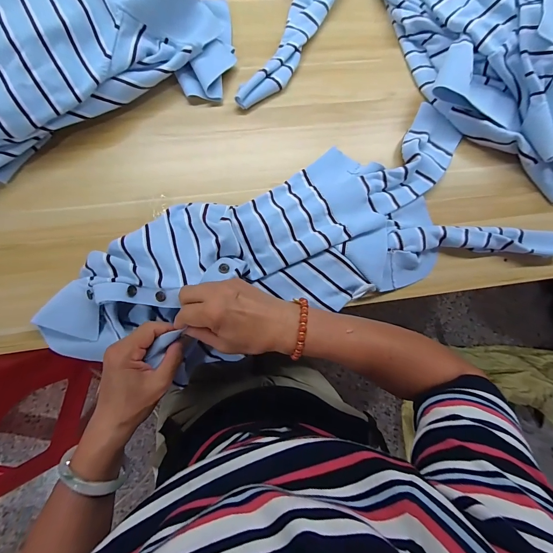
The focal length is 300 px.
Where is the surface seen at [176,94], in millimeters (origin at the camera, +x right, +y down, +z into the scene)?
(-161, -293, 474)

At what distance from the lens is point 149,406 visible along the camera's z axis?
31.5 cm

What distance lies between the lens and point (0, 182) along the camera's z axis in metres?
0.42

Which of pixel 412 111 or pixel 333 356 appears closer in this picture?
pixel 333 356

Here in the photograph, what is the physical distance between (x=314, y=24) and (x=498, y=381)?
4.201 feet

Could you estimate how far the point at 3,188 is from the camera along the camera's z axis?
429 millimetres

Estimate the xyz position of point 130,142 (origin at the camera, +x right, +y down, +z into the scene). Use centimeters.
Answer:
(-22.9, -21.1, 46.6)

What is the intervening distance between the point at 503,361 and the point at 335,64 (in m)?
1.22

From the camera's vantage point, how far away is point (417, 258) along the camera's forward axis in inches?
18.35

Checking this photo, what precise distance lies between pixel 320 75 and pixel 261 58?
104 mm

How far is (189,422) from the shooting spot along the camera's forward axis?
48.2 cm

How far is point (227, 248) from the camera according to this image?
15.61 inches

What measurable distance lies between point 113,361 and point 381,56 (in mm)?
616

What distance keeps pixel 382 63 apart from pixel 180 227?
0.44 metres

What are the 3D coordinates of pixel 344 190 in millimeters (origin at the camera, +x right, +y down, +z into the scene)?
(105, -134, 468)

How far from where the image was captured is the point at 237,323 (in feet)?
0.96

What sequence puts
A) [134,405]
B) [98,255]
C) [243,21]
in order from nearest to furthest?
[134,405] < [98,255] < [243,21]

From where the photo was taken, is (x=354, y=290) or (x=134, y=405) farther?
(x=354, y=290)

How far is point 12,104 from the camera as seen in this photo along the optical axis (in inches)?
14.59

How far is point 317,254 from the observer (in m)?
0.44

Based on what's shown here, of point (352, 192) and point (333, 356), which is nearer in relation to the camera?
point (333, 356)

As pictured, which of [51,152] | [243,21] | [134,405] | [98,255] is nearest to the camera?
[134,405]

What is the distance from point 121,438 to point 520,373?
4.669 ft
